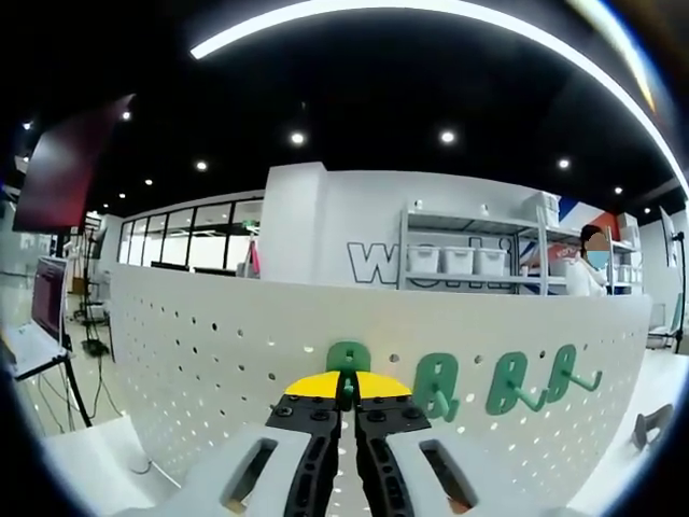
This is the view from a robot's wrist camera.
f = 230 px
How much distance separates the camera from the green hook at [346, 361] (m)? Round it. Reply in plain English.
Relative to the camera, the green hook at [346, 361] sits at a depth of 0.12 metres.
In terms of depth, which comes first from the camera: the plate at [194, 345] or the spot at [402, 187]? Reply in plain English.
Between the plate at [194, 345] and the spot at [402, 187], the one that comes first in depth is the plate at [194, 345].
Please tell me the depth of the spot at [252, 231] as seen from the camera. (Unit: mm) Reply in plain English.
From where the picture was taken, the spot at [252, 231] is about 3333 millimetres away.
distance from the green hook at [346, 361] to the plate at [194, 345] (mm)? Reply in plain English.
The estimated distance from the plate at [194, 345] to the green hook at [346, 361] is 128 millimetres.
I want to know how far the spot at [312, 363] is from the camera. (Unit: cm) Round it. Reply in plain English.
The spot at [312, 363] has a depth from the camera of 13 centimetres.
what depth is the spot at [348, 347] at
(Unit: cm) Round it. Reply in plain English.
Looking through the camera, the spot at [348, 347] is about 12 centimetres away.
